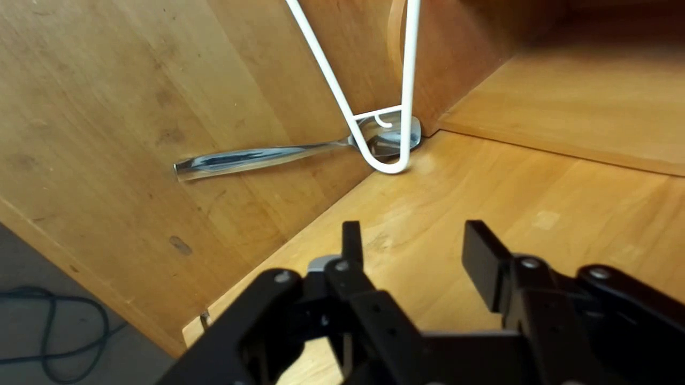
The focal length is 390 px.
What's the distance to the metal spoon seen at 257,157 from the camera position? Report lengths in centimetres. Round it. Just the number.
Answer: 30
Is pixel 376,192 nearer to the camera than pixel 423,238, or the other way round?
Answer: pixel 423,238
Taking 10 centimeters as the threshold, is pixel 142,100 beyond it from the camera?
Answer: yes
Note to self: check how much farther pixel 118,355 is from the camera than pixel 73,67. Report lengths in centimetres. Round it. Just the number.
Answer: 83
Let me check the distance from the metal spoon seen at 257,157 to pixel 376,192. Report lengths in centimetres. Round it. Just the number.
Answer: 11
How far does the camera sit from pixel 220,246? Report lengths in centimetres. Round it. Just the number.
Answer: 31
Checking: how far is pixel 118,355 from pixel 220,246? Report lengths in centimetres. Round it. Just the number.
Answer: 99
